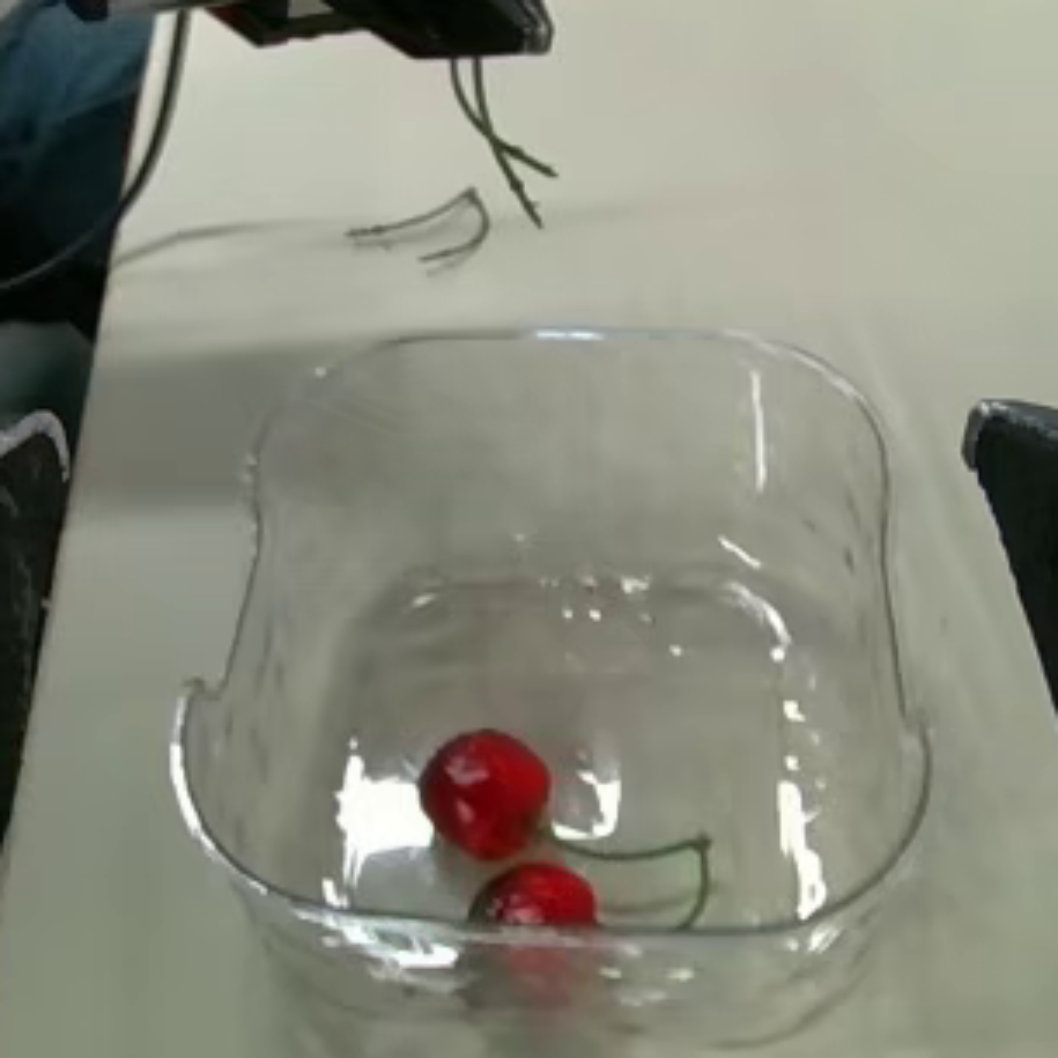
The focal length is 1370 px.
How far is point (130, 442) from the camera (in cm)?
44.8
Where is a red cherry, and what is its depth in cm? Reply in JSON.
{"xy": [487, 789], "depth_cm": 31.4}
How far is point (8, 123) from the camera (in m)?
0.98
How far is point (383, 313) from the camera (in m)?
0.48
